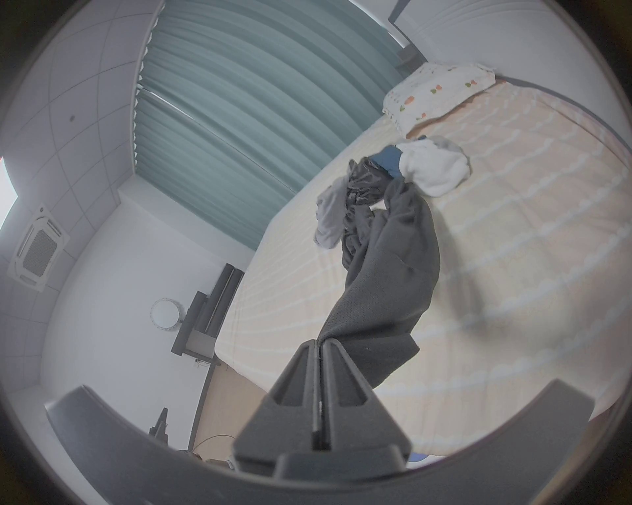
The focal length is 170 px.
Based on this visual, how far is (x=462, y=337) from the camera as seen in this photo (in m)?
0.16

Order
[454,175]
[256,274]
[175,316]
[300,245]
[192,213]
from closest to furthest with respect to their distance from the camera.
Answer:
[454,175]
[300,245]
[256,274]
[175,316]
[192,213]

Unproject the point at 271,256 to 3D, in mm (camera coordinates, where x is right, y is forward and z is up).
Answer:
(-276, 1056, -26)

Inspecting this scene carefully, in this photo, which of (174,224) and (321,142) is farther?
(174,224)

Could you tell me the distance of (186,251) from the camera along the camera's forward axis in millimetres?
2542

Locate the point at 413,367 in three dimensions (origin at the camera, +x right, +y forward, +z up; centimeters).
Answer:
(13.9, 19.3, -16.3)

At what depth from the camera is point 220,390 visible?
6.029 feet

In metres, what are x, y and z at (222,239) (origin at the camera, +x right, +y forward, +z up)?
(-1.630, 2.764, 0.234)

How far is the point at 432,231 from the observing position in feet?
0.72

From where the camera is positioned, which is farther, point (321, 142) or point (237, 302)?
point (321, 142)

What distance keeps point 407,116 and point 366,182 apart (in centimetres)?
34.1

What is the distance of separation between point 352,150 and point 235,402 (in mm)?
2692

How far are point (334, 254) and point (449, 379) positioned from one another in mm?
415

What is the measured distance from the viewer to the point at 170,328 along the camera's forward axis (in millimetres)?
2010

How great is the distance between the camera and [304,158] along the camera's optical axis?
1.57 meters

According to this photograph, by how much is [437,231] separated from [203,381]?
343.6cm

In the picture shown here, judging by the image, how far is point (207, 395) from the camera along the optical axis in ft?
6.57

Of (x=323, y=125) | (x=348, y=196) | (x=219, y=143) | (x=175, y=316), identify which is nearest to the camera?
(x=348, y=196)

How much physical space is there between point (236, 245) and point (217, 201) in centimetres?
92.8

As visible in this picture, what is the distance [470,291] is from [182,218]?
3344mm

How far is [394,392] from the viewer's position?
19.2cm

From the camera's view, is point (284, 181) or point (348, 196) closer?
point (348, 196)

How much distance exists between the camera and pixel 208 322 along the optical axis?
2.20m
